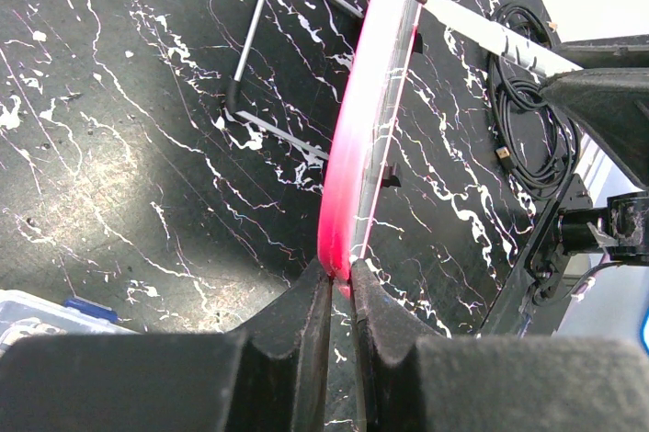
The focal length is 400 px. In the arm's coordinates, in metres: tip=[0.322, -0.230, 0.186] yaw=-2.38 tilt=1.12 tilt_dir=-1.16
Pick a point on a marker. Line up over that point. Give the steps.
Marker: at (495, 37)
Going straight down, the gripper lands at: (207, 263)
Gap right in the image ~ 0.046 m
Gap up in the image ~ 0.087 m
Image right, in the arm's axes = (cos(yaw), sin(yaw)) = (cos(-2.38), sin(-2.38)) = (-0.724, -0.690)
Image up, in the arm's axes = (-sin(yaw), cos(yaw)) = (0.690, -0.724)
Move = gap right * image right + gap up * image up = 0.046 * (-0.724, -0.690) + 0.087 * (0.690, -0.724) = (0.027, -0.095) m
New position = tip + move = (0.322, -0.230) + (0.027, -0.095) = (0.349, -0.325) m
Distance to move = sqrt(0.027**2 + (-0.095)**2) = 0.099 m
Lined up before the move (within 0.02 m)? 0.099 >= 0.02, so no
